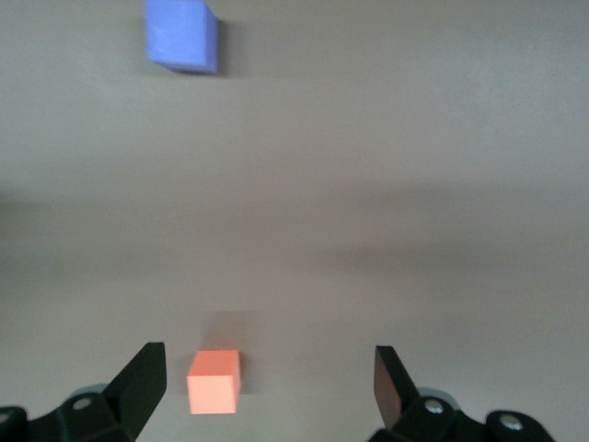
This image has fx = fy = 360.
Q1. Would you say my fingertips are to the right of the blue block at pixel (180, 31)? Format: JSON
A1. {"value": true}

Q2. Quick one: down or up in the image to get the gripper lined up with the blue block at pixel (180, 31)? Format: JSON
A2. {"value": "up"}

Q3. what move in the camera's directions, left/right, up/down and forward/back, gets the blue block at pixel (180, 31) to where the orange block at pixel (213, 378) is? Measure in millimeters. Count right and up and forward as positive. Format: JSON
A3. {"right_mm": 6, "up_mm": -405, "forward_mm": 121}

